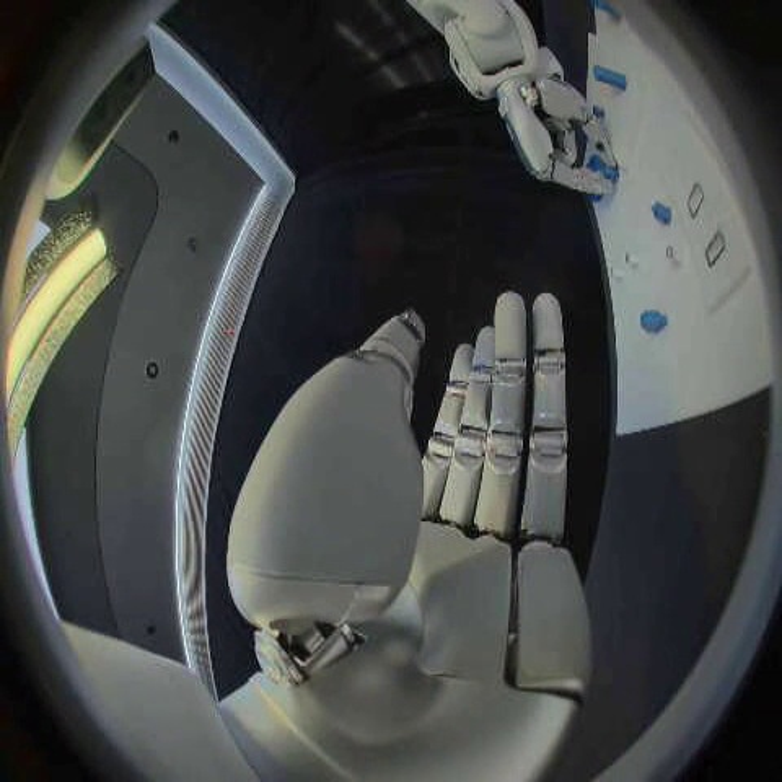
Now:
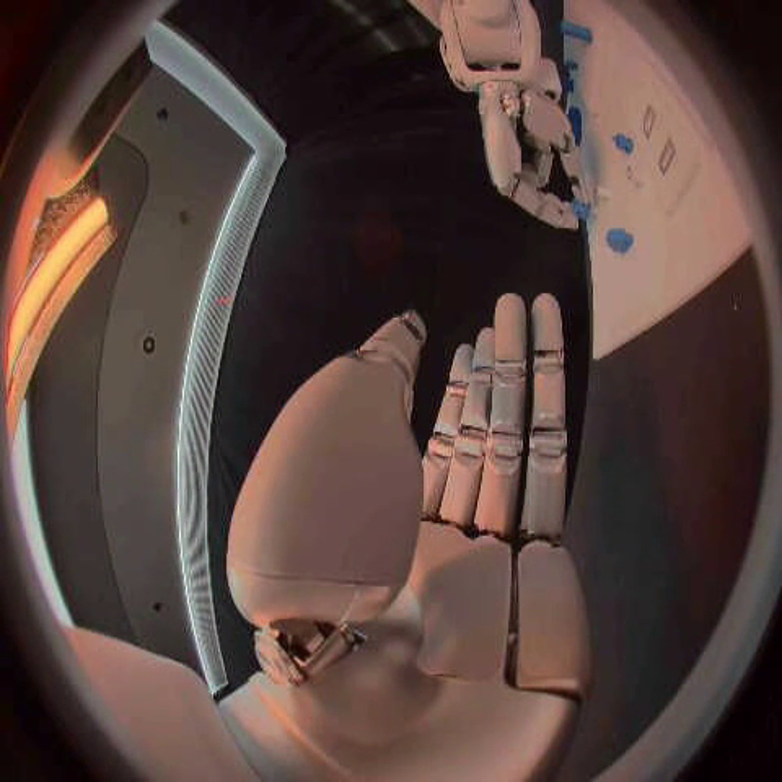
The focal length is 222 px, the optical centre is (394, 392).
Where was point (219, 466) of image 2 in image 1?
[219, 499]
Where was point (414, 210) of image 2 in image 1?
[424, 254]
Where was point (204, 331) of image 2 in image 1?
[209, 361]
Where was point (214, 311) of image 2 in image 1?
[218, 342]
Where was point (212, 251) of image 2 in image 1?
[219, 281]
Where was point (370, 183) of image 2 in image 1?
[379, 222]
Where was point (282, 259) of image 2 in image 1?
[289, 296]
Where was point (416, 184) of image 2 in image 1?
[425, 226]
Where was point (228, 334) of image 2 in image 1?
[233, 366]
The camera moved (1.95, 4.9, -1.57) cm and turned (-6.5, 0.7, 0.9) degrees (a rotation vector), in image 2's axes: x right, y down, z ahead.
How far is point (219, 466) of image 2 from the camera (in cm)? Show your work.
Match in image 1: (219, 499)
Lens distortion: too large to triangulate
Estimated depth ≈ 107.1 cm
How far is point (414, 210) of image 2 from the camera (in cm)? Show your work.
Match in image 1: (424, 254)
Lens distortion: too large to triangulate
Estimated depth ≈ 72.0 cm
